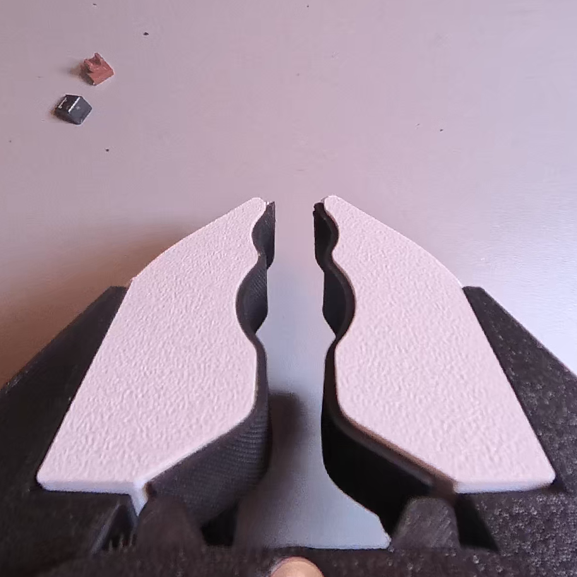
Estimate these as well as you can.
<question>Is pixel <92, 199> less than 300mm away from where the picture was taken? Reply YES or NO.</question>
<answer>YES</answer>
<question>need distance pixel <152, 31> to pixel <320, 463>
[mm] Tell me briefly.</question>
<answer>The direct distance between pixel <152, 31> and pixel <320, 463> works out to 160mm.</answer>
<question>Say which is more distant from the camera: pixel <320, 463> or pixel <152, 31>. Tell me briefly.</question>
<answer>Ranking pixel <320, 463> and pixel <152, 31> by depth, the farther comes out as pixel <152, 31>.</answer>
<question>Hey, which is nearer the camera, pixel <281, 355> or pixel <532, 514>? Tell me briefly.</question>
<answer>Between pixel <281, 355> and pixel <532, 514>, the one closer to the camera is pixel <532, 514>.</answer>
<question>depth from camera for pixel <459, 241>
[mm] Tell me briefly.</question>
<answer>The z-distance from the camera to pixel <459, 241> is 176mm.</answer>
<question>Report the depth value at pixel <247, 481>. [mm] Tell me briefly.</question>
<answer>Pixel <247, 481> sits 78mm from the camera.</answer>
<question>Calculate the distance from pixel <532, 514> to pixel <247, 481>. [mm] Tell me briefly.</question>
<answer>The vector from pixel <532, 514> to pixel <247, 481> has a length of 38mm.</answer>
